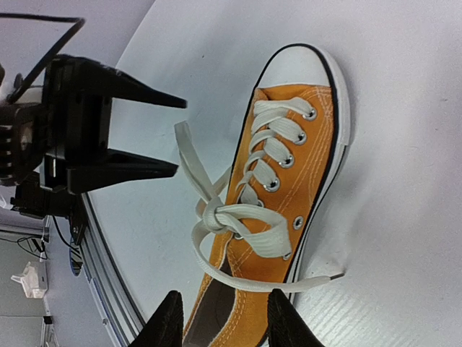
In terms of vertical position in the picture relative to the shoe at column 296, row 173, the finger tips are further down.
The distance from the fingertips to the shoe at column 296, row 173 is 8 cm.
